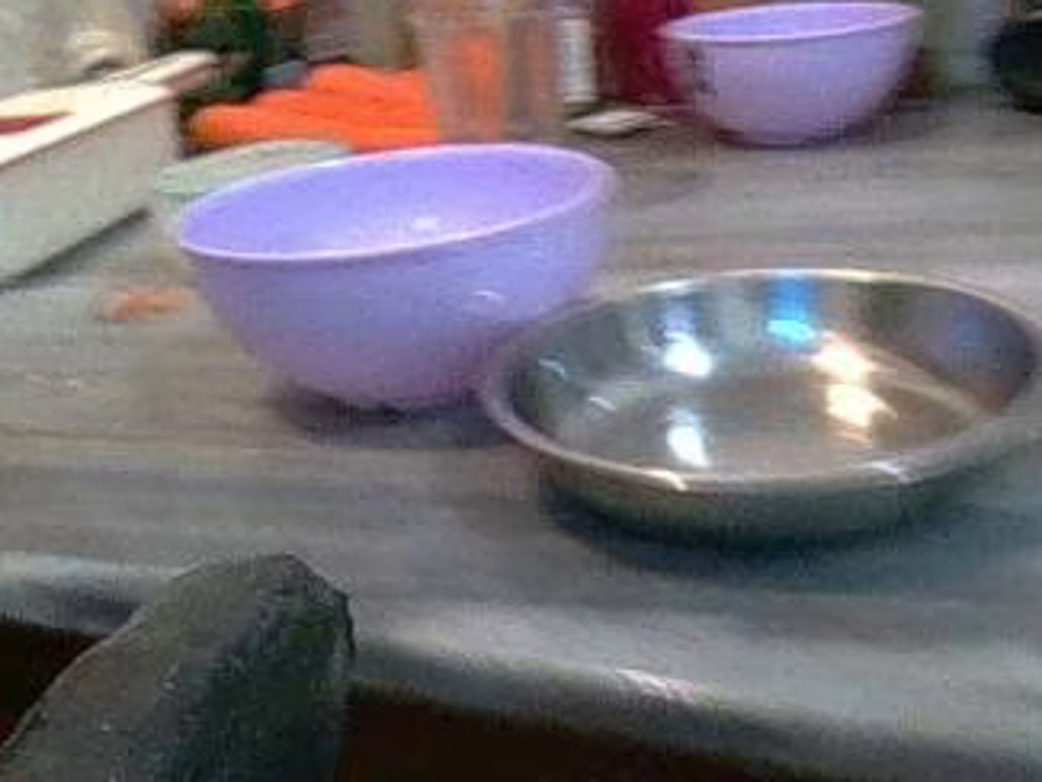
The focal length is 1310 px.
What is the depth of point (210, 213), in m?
0.430
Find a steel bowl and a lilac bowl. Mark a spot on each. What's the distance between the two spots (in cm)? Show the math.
Steel bowl: at (774, 399), depth: about 38.5 cm
Lilac bowl: at (386, 270), depth: about 35.8 cm
Gap in the image plane: about 11.4 cm
Depth gap = 38.5 - 35.8 = 2.7 cm
Total distance = sqrt(gap in the image plane^2 + depth gap^2) = sqrt(11.4^2 + 2.7^2) = 11.7 cm
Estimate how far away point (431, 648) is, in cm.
29.7
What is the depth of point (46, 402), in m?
0.456
